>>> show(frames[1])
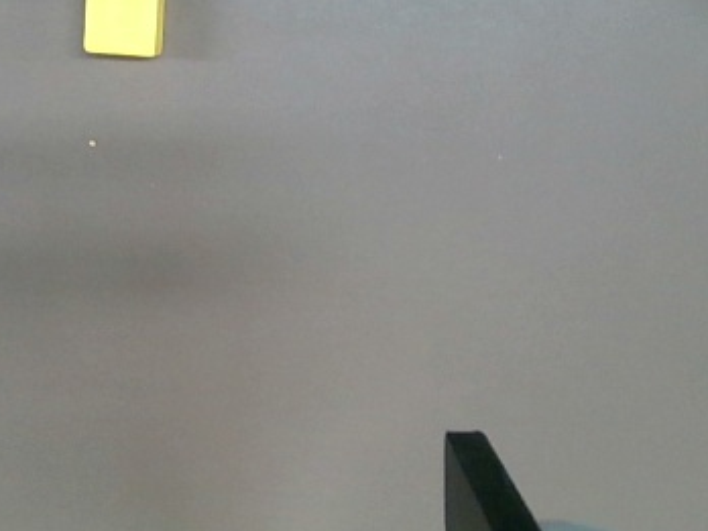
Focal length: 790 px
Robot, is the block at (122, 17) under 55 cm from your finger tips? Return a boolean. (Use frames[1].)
true
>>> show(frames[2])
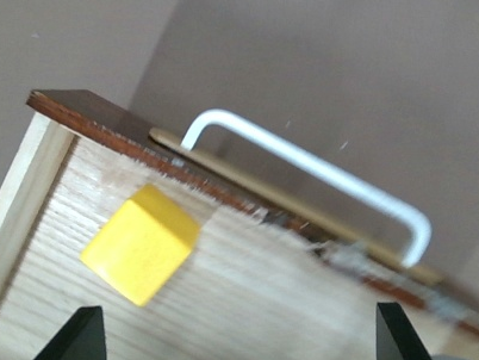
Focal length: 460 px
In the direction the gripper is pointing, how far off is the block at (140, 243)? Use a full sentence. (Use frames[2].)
Projected onto the approach axis, the distance from the fingertips to the block at (140, 243) comes to 11.1 cm.
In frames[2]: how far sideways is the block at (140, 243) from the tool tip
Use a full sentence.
For the fingers to line up with the block at (140, 243), the hand should shift 6.6 cm to the left.
